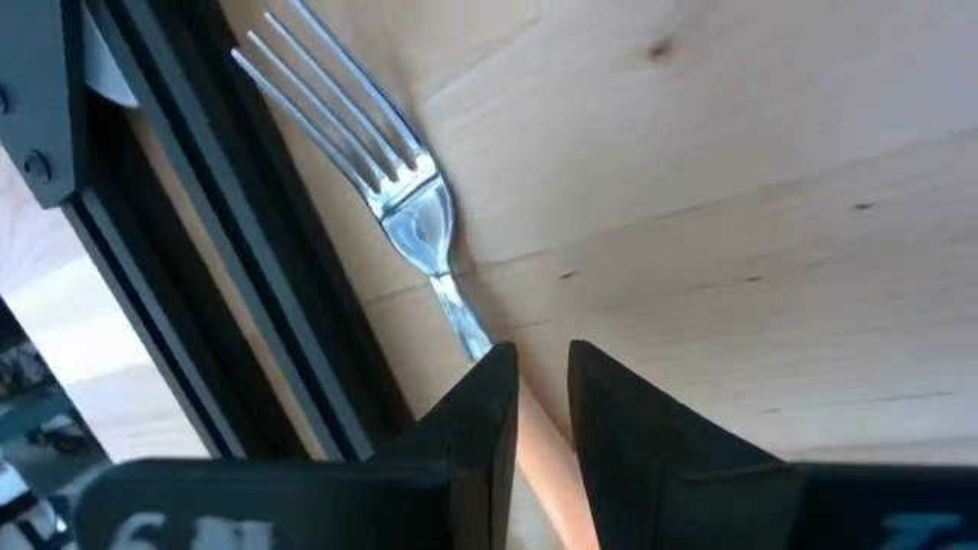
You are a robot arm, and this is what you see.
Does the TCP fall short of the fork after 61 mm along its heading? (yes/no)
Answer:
No.
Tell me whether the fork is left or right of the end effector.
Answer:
Left.
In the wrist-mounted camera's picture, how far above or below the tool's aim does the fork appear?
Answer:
Up: 39 mm.
